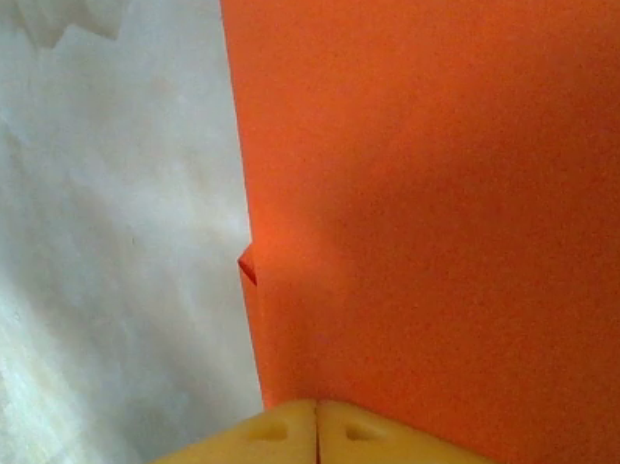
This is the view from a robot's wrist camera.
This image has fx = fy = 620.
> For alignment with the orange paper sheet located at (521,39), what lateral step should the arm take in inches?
0.7 inches to the right
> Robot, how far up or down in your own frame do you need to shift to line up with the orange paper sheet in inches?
2.4 inches up
